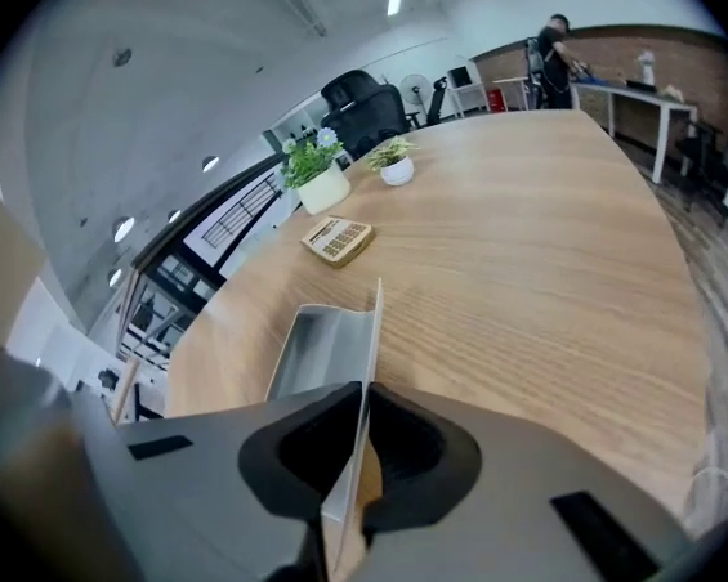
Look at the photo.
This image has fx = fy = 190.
> Guess how far pixel (x=316, y=193) is from the lens. (Unit: centimetres) A rough figure will do. Digits only.
41
> Guess how far pixel (x=376, y=117) is from the lens. (Unit: centimetres) A rough figure will do. Digits only.
83
> Guess how far pixel (x=470, y=200) is from the lens. (Unit: centimetres) A rough figure will do. Digits only.
21
> Guess how far pixel (x=409, y=376) is from the lens. (Unit: centimetres) A rough figure will do. Digits only.
12
> Guess how far pixel (x=464, y=310) is from the lens. (Unit: centimetres) A rough figure will do. Digits only.
13
> Guess how far pixel (x=431, y=289) is from the lens. (Unit: centimetres) A rough figure will do. Digits only.
16
> Distance of pixel (x=276, y=291) from the lens (centimetres)? A rough figure will do. Digits only.
30
> Determine the distance from pixel (x=470, y=200) to pixel (x=431, y=289). (Unit: centimetres) A rough figure will do. Digits only.
14
